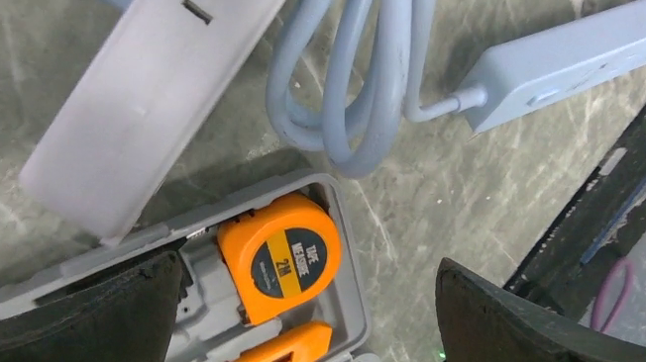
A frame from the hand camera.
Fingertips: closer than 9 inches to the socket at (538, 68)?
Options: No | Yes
Yes
